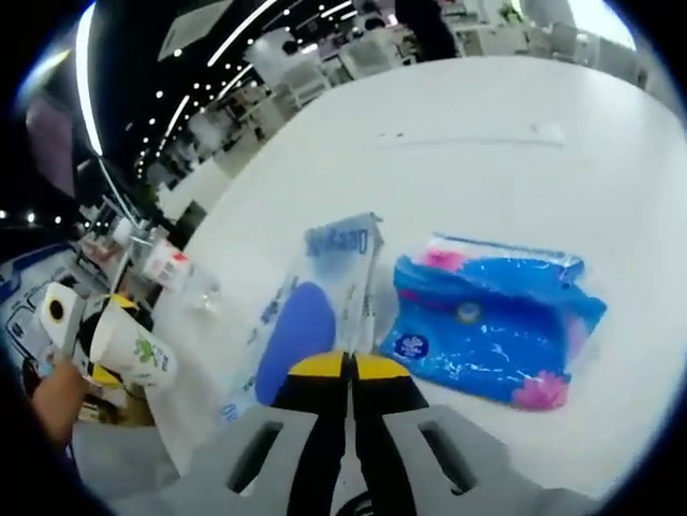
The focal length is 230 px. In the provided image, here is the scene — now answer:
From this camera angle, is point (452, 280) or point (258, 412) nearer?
point (258, 412)

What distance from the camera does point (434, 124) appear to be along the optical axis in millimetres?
283

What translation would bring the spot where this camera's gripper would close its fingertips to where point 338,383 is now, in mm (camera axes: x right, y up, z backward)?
(-15, 4, 47)

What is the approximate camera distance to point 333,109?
1.855ft

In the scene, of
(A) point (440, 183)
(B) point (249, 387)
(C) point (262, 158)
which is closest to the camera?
(B) point (249, 387)

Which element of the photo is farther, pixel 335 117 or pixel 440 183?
pixel 335 117

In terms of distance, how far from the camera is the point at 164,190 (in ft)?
7.30

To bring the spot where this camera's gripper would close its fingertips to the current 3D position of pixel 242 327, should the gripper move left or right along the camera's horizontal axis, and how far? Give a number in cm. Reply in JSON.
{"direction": "left", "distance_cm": 13.0}

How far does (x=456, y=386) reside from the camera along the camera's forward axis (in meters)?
0.10

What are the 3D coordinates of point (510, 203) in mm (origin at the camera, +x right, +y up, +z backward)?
(142, 44, -159)

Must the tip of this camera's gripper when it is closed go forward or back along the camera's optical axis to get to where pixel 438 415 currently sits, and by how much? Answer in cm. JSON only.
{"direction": "back", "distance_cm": 7.2}

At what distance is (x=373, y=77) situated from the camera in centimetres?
65.5

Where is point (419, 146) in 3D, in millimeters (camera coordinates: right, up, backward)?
(93, 140, -264)

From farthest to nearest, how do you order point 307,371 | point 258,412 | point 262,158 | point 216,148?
point 216,148 → point 262,158 → point 307,371 → point 258,412

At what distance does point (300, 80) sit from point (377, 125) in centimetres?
264.2

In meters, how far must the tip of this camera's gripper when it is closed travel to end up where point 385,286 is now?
0.06

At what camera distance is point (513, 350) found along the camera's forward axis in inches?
3.70

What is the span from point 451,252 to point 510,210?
7.0cm

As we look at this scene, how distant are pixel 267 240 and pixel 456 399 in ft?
0.93

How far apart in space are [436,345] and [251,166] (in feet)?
2.15

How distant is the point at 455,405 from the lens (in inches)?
4.07

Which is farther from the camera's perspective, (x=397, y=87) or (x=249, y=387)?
(x=397, y=87)

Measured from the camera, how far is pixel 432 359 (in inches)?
4.71

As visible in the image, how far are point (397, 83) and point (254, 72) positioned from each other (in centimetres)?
527.4

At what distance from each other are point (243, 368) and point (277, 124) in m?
4.46

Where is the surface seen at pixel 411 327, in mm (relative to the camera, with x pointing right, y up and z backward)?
(41, -47, -138)

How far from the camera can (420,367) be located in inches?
4.75
